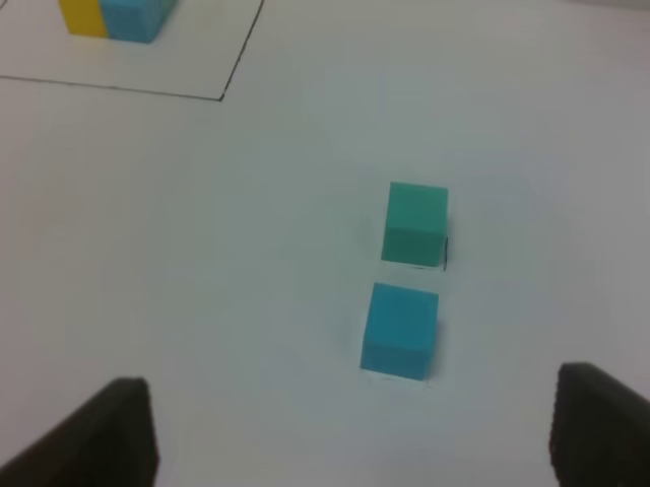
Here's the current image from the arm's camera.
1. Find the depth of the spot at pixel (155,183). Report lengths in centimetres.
Approx. 47.3 centimetres
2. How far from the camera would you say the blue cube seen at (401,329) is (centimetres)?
Approx. 35.9 centimetres
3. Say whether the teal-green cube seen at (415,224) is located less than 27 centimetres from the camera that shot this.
No
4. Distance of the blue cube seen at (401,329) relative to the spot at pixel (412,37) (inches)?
Approx. 13.9 inches
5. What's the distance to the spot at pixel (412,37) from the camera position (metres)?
Approx. 0.604 metres
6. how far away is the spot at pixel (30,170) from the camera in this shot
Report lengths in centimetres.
Approx. 47.7 centimetres
